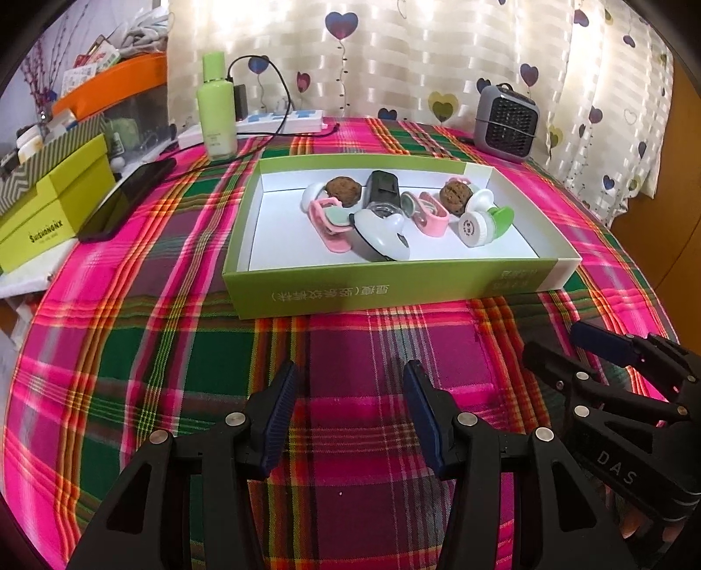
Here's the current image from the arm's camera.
Q: How far is the point at (338, 86) from where the picture was taken?
A: 42.1 centimetres.
Q: What's the distance from my viewpoint to the point at (436, 461)?
A: 6.7 centimetres.
Q: How far from the camera would you say the point at (291, 448) is?
A: 10.3 centimetres.
Q: So how far away from us is the point at (567, 358) in this picture?
A: 10.2 centimetres.
Q: the point at (191, 387) or the point at (217, 451) nearer to camera
A: The point at (217, 451).
